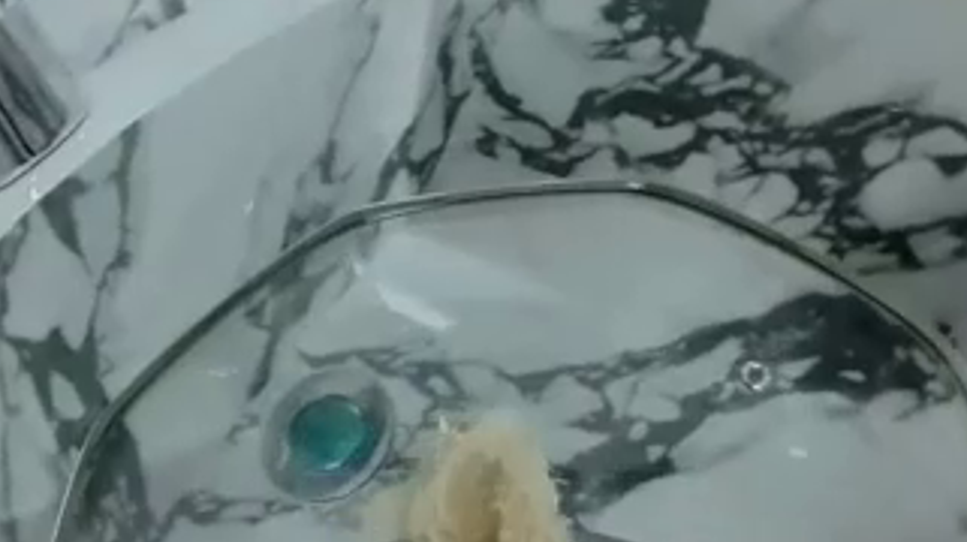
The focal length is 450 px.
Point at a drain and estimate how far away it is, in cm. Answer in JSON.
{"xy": [326, 435], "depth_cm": 18.2}
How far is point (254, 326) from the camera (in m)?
0.18
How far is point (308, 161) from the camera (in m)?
0.17
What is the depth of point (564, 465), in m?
0.17
